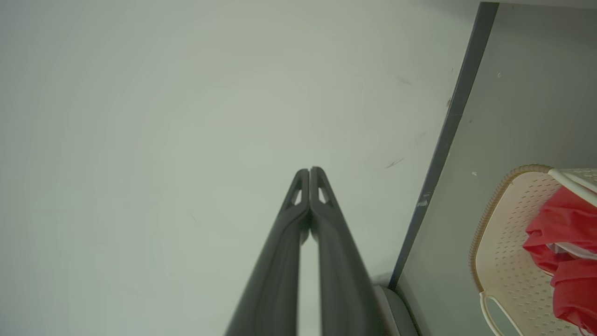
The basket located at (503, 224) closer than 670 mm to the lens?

yep

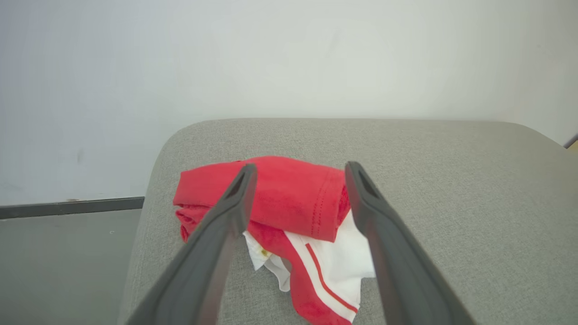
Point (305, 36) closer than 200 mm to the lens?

nope

